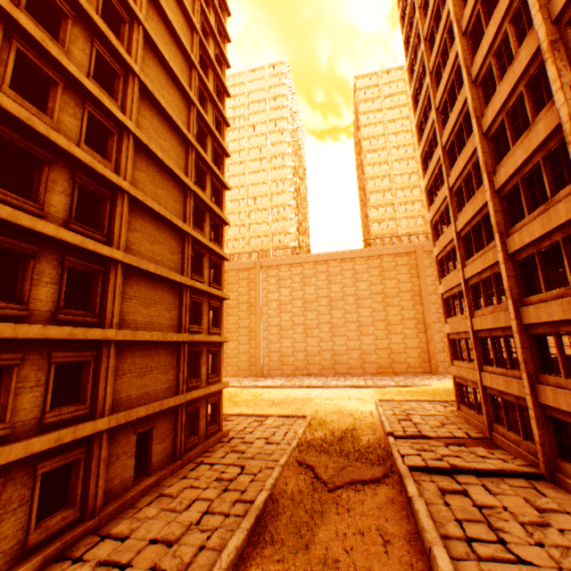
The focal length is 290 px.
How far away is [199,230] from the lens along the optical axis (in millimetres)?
18359

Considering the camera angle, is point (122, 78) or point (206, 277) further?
point (206, 277)

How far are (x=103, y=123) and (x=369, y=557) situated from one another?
17334 mm

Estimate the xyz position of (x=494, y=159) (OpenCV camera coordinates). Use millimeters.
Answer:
(9618, -5804, 13125)

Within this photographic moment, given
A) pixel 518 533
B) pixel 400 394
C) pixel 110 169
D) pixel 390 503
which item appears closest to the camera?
pixel 518 533

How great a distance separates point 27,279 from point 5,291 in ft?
20.6

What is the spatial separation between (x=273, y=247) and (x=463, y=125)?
43593 millimetres

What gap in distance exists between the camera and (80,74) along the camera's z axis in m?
10.2

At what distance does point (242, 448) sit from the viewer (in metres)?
16.3

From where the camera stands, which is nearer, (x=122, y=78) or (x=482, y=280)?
(x=122, y=78)

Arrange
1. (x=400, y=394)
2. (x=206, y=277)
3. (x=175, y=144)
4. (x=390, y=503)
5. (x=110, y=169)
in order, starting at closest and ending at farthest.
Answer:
(x=390, y=503)
(x=110, y=169)
(x=175, y=144)
(x=206, y=277)
(x=400, y=394)

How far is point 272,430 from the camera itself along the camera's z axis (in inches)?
783

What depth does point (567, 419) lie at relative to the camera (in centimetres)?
977

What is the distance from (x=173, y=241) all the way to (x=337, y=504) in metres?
14.1

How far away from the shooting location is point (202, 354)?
17.5 metres

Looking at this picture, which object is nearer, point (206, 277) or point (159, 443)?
point (159, 443)

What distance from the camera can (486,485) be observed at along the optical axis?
10.3 metres

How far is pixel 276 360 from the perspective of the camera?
43938mm

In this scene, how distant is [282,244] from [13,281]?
47.0 metres

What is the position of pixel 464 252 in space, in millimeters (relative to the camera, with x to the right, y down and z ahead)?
(10857, -1976, 17328)

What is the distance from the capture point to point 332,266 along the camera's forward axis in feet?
147

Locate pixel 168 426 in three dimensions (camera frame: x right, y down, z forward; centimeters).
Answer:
(-574, 692, 1398)

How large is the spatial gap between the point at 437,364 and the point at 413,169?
120 ft
